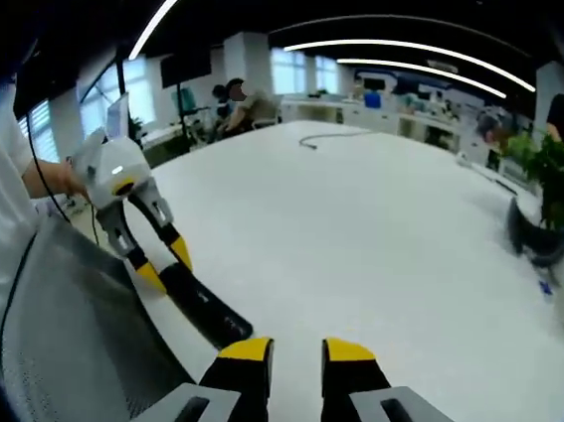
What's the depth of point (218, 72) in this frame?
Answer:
About 3.37 meters
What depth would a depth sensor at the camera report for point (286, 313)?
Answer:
About 0.20 meters
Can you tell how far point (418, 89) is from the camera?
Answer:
About 3.30 meters
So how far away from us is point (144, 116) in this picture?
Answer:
About 2.77 meters
